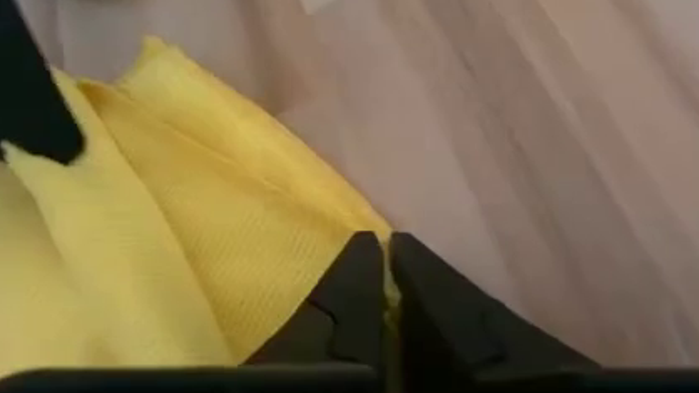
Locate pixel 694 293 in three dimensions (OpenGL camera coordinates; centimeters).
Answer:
(6.7, -1.9, -10.6)

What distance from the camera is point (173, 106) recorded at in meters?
0.158

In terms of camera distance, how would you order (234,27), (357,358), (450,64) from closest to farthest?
(357,358) → (450,64) → (234,27)

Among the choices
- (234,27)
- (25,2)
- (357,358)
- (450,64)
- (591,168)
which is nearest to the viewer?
(357,358)

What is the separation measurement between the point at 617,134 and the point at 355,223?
6.3 cm

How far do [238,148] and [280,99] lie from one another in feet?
0.068

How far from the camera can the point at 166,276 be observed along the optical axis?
0.131 meters

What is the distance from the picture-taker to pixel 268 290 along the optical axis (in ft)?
0.428

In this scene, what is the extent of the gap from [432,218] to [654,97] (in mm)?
56

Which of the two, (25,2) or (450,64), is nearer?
(450,64)

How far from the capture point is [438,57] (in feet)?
0.465

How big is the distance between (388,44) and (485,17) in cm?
2.7

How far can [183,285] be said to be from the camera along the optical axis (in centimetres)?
13.0

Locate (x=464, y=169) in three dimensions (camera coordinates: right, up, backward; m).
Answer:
(0.028, 0.007, -0.131)

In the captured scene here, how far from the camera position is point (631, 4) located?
126 millimetres

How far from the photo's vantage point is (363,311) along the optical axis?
73mm

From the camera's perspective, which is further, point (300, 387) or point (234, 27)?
point (234, 27)

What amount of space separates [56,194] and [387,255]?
0.093m

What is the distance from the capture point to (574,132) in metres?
0.123

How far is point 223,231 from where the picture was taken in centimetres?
13.8

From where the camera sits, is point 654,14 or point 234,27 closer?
point 654,14

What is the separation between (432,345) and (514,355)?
0.014 m

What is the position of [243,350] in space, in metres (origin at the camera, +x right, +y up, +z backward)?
(-0.024, -0.035, -0.125)
